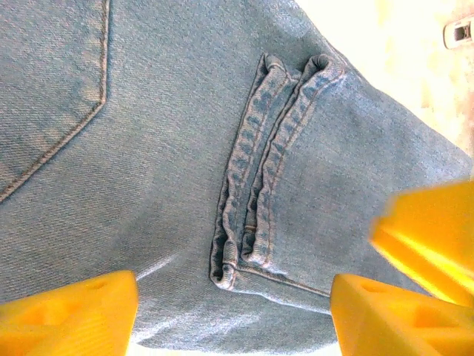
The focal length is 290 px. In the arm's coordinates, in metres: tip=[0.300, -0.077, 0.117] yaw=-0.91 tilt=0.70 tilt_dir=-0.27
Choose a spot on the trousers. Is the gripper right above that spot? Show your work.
Trousers: pixel (148, 185)
Where the gripper would land: (150, 234)
Offset right in the image ~ -0.001 m
Offset up in the image ~ 0.027 m
Image right, in the arm's axes = (cos(yaw), sin(yaw)) = (cos(-0.91), sin(-0.91)) = (0.614, -0.790)
Image up, in the arm's axes = (-sin(yaw), cos(yaw)) = (0.790, 0.614)
Move = offset right * image right + offset up * image up = -0.001 * (0.614, -0.790) + 0.027 * (0.790, 0.614) = (0.021, 0.017) m
Target = tip + move = (0.300, -0.077) + (0.021, 0.017) = (0.321, -0.060) m
Distance to move = sqrt(0.021**2 + 0.017**2) = 0.027 m
Lined up (within 0.02 m)? 0.027 >= 0.02, so no
